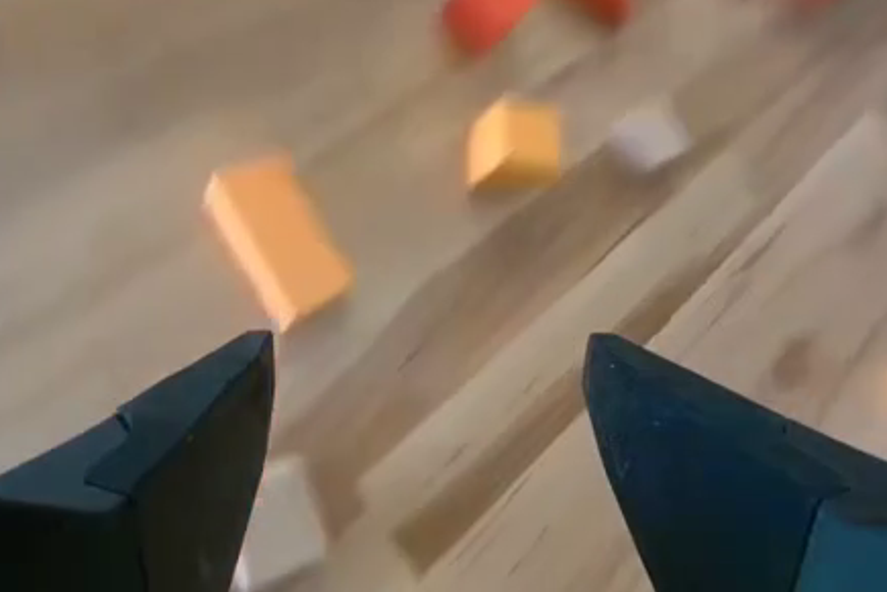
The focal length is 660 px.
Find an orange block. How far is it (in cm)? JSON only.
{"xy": [292, 264], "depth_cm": 24.5}
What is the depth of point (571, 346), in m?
0.300
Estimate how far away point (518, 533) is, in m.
0.267
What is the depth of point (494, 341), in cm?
28.5
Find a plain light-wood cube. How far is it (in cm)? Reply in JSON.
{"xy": [647, 135], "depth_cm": 33.0}
